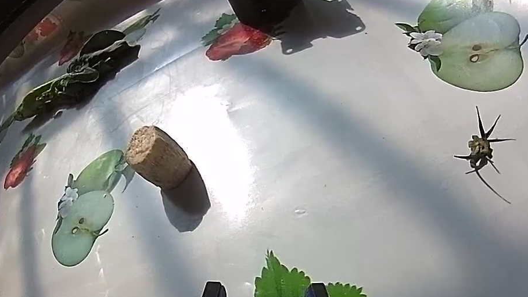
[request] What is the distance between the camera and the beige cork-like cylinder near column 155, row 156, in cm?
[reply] 17.6
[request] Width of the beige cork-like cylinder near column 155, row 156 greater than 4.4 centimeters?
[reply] no
